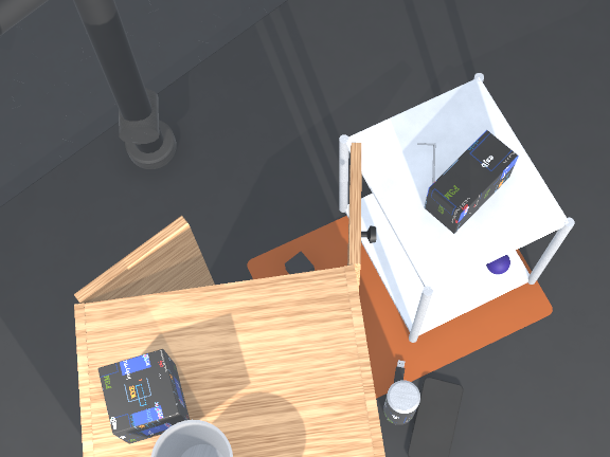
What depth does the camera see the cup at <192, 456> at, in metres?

Around 1.10 m.

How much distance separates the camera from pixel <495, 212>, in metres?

Roughly 1.45 m from the viewpoint.

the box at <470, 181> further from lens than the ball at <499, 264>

no

